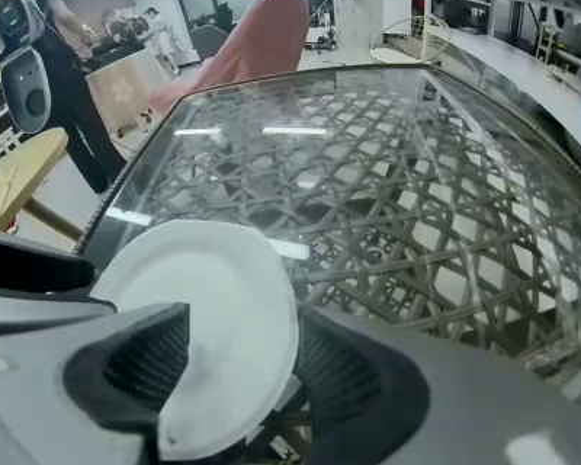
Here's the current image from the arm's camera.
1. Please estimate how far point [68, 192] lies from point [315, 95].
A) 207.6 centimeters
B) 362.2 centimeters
A)
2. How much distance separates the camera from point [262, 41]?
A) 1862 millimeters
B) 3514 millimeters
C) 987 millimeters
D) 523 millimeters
D)
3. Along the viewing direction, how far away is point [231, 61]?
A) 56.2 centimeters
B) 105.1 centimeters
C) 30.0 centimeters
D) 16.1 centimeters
A)
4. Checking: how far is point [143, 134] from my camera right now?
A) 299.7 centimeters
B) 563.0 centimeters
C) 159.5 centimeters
C)
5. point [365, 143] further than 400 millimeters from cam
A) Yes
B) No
B)
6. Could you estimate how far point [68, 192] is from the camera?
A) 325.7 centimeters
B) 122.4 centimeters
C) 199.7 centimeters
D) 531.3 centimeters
B)
